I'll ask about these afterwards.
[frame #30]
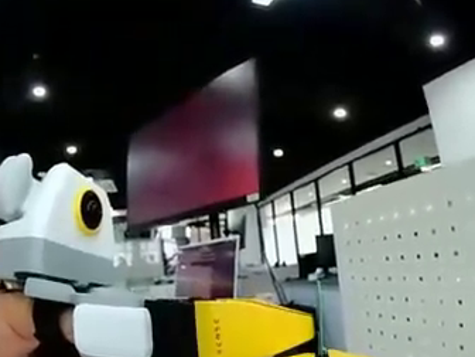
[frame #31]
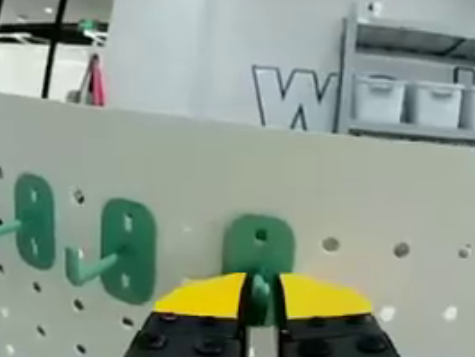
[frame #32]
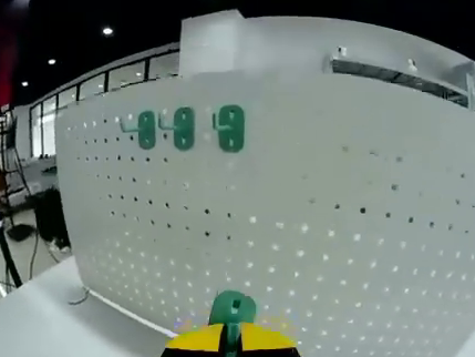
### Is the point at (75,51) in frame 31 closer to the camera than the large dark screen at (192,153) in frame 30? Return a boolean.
false

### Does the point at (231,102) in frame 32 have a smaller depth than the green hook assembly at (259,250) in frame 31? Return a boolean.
false

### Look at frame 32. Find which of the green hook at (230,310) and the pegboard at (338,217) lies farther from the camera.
the pegboard

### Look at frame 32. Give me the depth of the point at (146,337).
297 mm

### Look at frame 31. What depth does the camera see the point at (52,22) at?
3302 mm

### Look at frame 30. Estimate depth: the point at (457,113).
2126 mm

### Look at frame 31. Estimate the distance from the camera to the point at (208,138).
136 mm

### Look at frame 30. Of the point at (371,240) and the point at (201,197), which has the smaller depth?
the point at (371,240)

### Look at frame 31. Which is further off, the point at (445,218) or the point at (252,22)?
the point at (252,22)

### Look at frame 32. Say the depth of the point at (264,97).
200 mm

